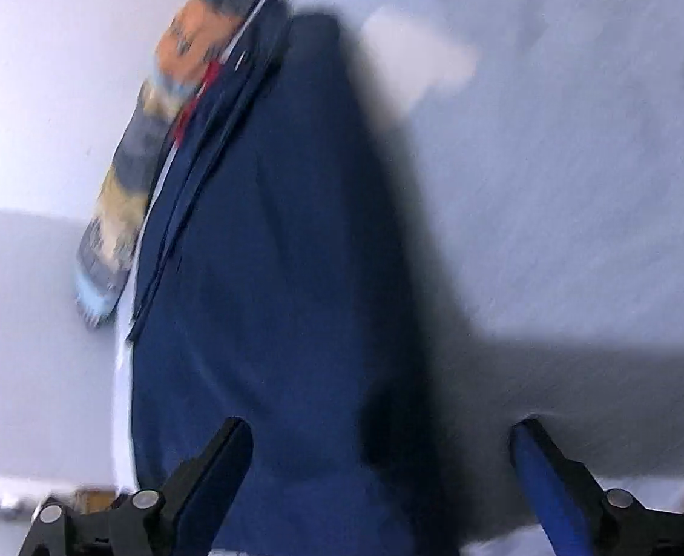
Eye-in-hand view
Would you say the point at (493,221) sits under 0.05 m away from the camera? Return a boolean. false
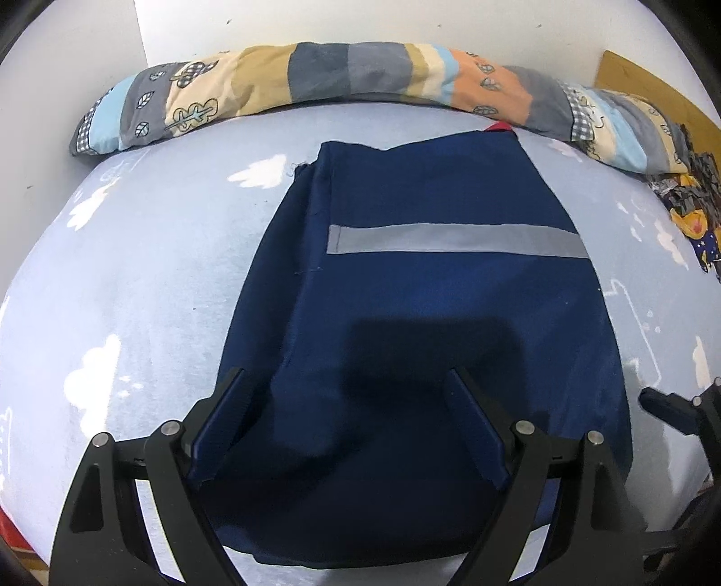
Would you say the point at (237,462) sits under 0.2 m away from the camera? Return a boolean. true
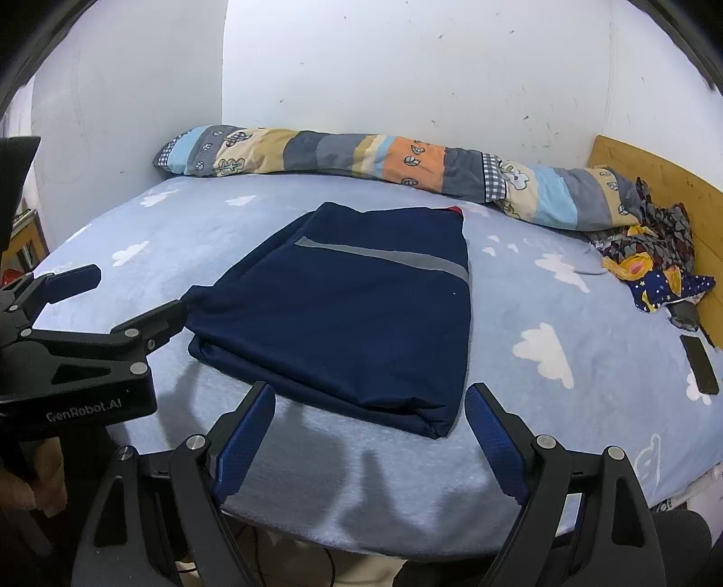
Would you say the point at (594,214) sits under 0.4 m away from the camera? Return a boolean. false
